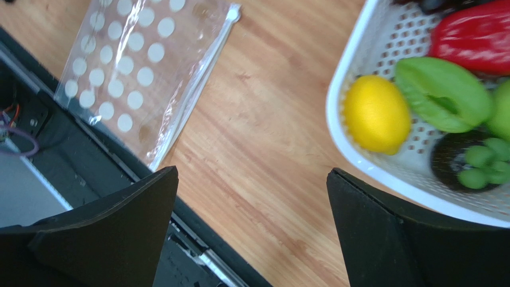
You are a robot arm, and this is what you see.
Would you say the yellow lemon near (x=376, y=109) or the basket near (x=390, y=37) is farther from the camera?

The more distant is the basket.

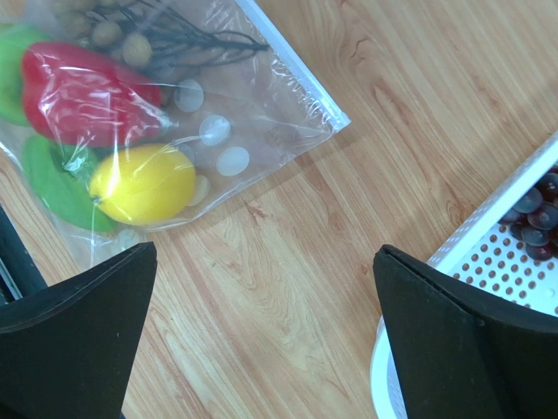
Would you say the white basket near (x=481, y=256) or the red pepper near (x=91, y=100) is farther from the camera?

The more distant is the white basket.

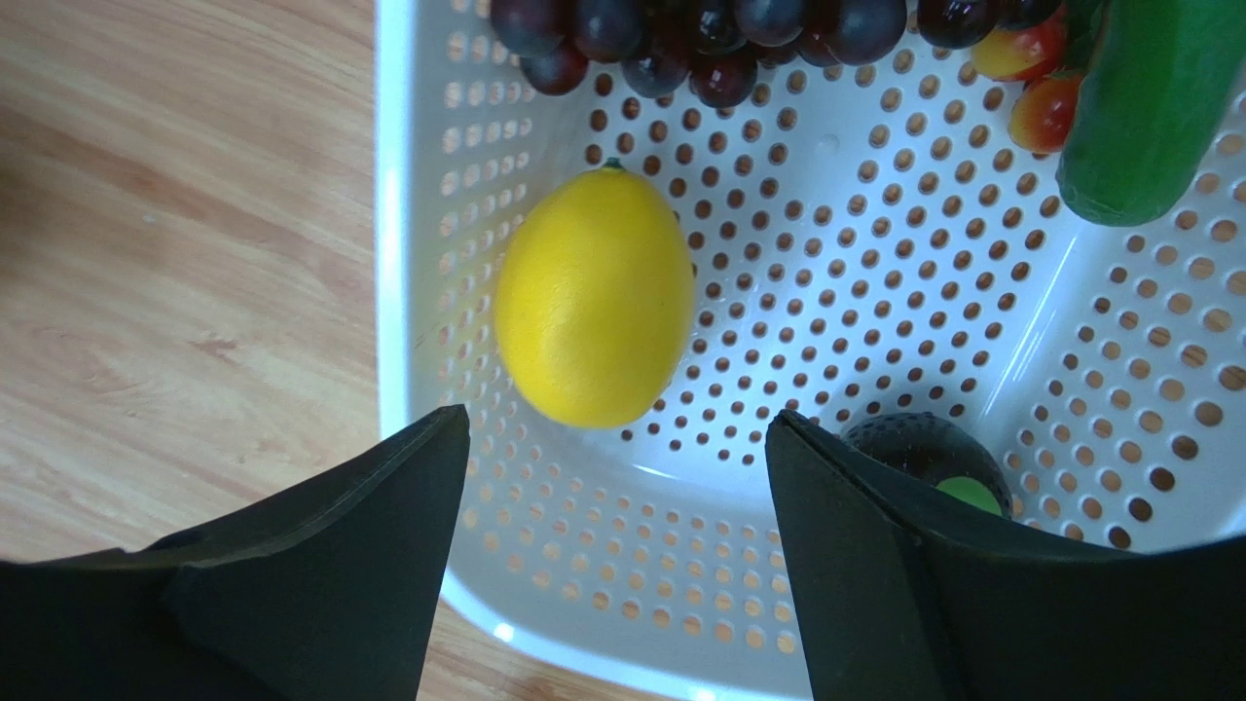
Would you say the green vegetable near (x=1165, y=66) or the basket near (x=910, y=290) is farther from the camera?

The more distant is the basket.

